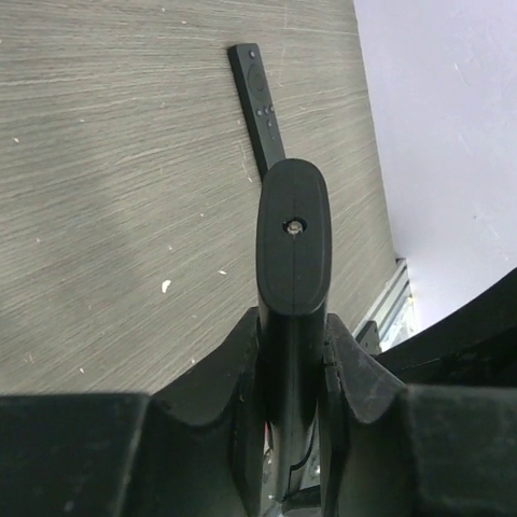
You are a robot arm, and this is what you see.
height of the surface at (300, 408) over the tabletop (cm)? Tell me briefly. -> Relative to the tabletop, the height of the surface at (300, 408) is 18.9 cm.
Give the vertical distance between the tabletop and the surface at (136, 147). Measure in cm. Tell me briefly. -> Relative to the tabletop, the height of the surface at (136, 147) is 0.0 cm.
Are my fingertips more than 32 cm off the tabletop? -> No.
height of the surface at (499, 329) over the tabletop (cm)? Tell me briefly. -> The surface at (499, 329) is 22.3 cm above the tabletop.
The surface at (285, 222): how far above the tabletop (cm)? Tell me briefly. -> Relative to the tabletop, the height of the surface at (285, 222) is 19.7 cm.
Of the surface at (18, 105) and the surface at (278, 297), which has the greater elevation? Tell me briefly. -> The one that's higher is the surface at (278, 297).
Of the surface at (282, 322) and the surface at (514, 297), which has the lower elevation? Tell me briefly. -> The one that's lower is the surface at (282, 322).
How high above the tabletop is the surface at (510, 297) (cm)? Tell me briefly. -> Measured up from the tabletop, the surface at (510, 297) is at 22.7 cm.
